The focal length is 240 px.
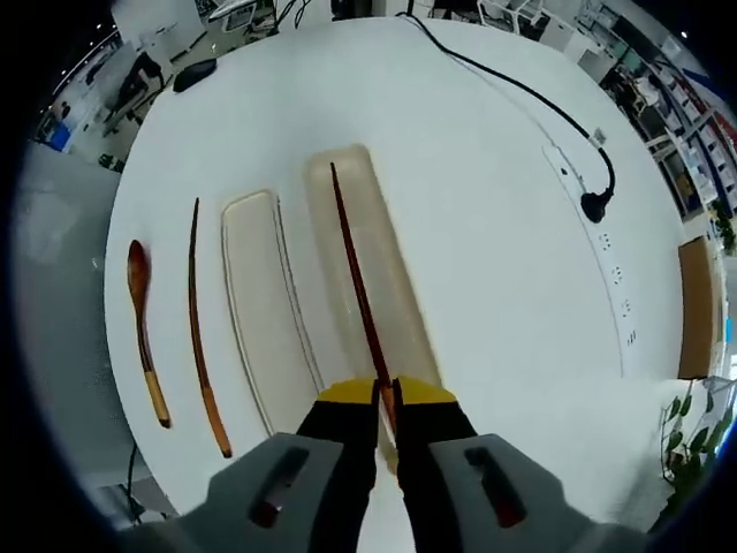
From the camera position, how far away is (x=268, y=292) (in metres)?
0.164

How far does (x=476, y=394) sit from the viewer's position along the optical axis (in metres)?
0.152

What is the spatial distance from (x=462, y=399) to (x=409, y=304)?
0.267ft

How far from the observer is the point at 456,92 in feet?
0.763

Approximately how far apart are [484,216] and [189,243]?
0.857ft

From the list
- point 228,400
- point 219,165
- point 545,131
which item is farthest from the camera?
point 545,131

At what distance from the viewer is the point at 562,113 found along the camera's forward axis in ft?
0.593

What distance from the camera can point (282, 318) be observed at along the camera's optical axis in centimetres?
15.9

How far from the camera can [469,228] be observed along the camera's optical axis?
184 mm

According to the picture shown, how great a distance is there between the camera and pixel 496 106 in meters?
0.232

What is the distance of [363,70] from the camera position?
237mm

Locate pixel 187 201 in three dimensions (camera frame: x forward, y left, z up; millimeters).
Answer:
(181, 194, 69)

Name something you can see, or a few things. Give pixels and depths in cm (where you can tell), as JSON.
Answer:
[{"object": "wooden spoon", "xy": [143, 330]}, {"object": "case lid", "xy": [263, 311], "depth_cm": 16.0}, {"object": "open cutlery case", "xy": [397, 311], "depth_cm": 16.0}, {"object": "black cable", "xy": [525, 89]}, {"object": "bench", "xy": [484, 207], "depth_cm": 19.0}, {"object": "dark chopstick", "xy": [359, 289], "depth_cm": 16.4}]

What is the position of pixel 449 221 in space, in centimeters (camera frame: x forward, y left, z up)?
(18.4, -5.5, 3.7)

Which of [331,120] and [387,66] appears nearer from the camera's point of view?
[331,120]

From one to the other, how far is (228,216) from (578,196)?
0.364m

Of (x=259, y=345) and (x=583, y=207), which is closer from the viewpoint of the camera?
(x=259, y=345)

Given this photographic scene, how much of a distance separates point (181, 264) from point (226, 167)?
10.3 centimetres
